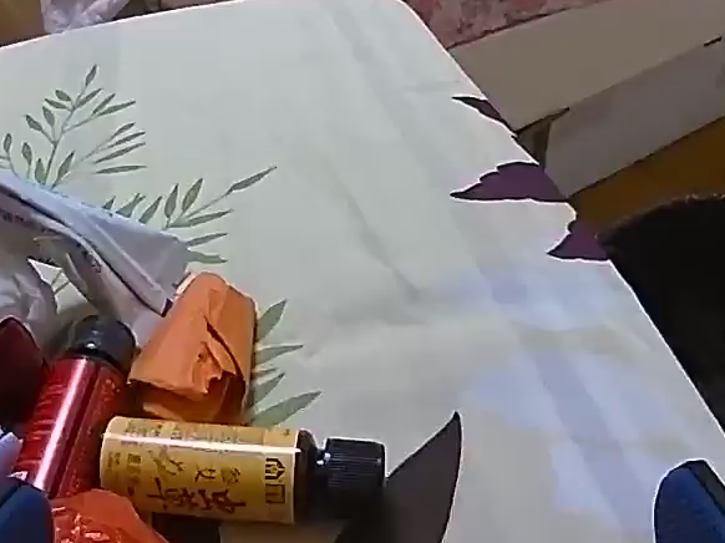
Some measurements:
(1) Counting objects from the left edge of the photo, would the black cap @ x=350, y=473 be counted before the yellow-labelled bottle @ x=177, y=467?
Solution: no
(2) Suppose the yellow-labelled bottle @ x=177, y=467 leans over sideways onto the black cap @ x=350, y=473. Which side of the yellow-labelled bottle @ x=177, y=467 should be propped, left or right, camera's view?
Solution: right
